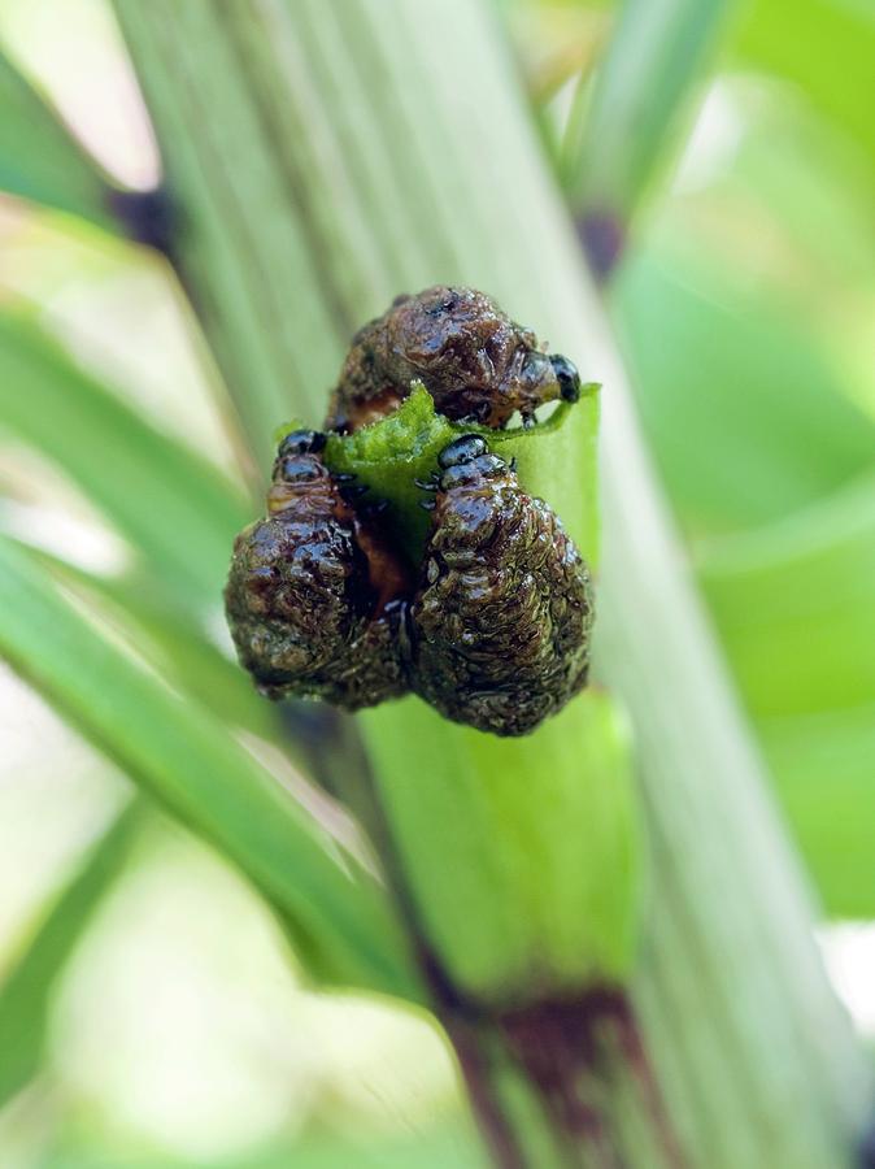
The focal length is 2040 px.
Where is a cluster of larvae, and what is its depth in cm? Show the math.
Pixel: (471, 556)
Edge pixels: (394, 696), (464, 291)
Size in pixels = sqrt((464 - 394)**2 + (696 - 291)**2) = 411 px
Actual size ~ 1.1 cm
Distance from the camera = focal length * actual size / size in pixels = 2040 * 1.1 / 411 = 5.5 cm
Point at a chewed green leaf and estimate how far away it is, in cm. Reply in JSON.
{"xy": [434, 431], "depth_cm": 5.3}
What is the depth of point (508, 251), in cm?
7.1
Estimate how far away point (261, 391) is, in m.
0.070
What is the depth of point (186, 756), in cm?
6.2
